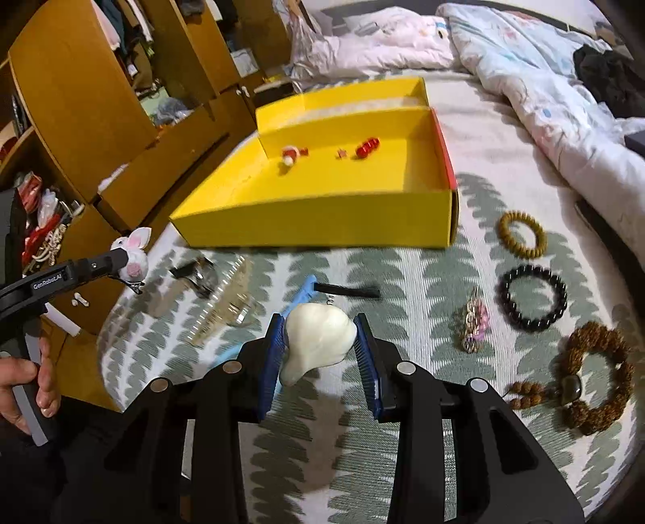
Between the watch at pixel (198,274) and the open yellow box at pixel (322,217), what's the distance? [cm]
15.3 centimeters.
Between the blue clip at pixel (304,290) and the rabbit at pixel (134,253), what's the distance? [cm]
16.6 centimeters.
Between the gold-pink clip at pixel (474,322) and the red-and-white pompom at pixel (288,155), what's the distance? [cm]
35.9 centimeters.
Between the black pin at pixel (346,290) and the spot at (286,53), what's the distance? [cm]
192.0 centimeters.
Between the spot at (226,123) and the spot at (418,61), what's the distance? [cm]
100.3 centimeters.
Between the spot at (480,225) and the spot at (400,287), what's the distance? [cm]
10.2 centimeters.
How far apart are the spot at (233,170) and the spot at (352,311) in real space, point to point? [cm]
32.3 centimeters.
